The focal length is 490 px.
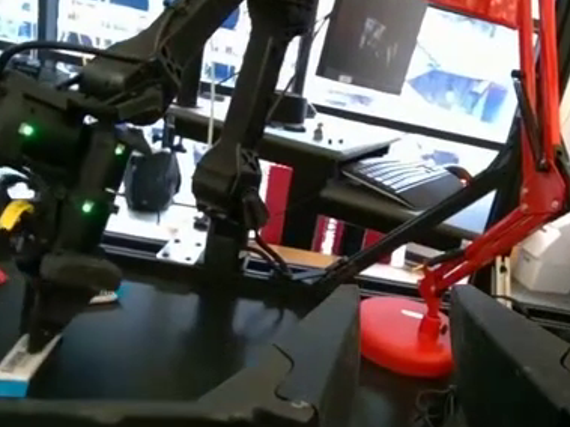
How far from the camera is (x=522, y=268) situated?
319.7cm

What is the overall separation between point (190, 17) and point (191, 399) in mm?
355

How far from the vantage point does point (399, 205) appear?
95.2 centimetres

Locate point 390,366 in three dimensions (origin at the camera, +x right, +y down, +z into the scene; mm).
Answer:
(116, 167, 519)

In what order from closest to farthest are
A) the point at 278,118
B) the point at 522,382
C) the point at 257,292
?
the point at 522,382 < the point at 257,292 < the point at 278,118

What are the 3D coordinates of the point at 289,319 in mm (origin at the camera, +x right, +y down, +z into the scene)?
(7, 128, 591)

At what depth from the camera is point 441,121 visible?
3.34 meters

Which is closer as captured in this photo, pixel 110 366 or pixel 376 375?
pixel 110 366

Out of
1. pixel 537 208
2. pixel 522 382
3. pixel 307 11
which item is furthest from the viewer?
pixel 307 11

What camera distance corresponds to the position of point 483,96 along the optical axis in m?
3.28

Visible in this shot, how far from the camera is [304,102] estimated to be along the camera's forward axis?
123.0 cm

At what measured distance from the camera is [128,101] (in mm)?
438

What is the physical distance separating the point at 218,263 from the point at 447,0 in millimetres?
418

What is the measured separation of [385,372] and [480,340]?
46.7 centimetres

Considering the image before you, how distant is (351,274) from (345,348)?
599mm

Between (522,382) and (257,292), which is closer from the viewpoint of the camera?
(522,382)

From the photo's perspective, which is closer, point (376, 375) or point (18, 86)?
point (18, 86)

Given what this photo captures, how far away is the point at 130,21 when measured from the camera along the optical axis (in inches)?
125.53

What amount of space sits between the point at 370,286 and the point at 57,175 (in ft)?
1.44

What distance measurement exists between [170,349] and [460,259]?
30.9 centimetres

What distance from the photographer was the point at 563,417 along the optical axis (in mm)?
54

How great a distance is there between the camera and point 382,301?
0.62 metres

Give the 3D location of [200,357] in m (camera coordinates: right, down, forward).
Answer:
(-0.082, 0.143, 0.497)
